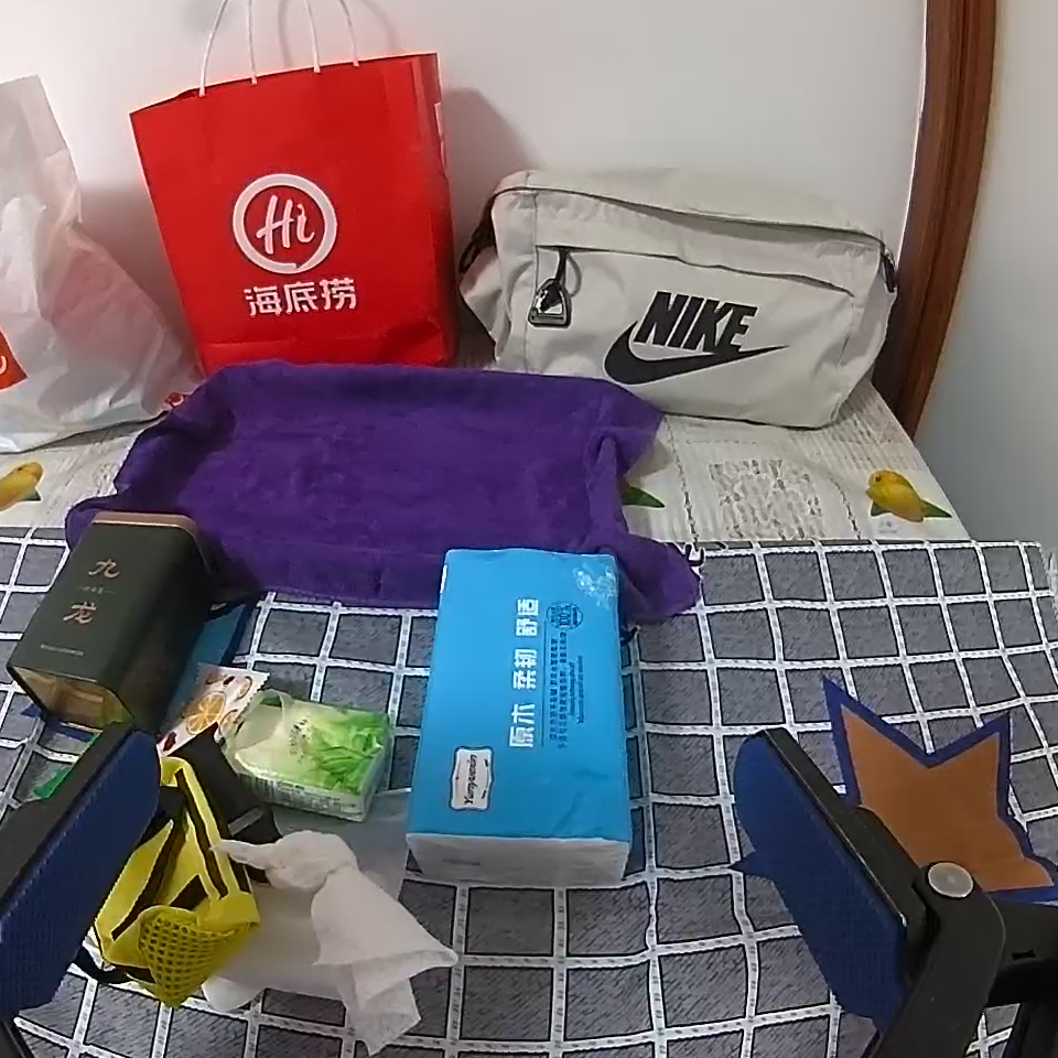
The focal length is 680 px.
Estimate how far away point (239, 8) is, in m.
0.45
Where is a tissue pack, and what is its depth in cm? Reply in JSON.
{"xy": [527, 711], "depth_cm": 27.4}
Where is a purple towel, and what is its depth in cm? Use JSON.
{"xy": [389, 468], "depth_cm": 48.7}
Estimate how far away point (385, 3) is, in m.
0.45
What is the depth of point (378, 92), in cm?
40.7
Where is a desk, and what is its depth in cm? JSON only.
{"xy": [764, 1053], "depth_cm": 19.1}
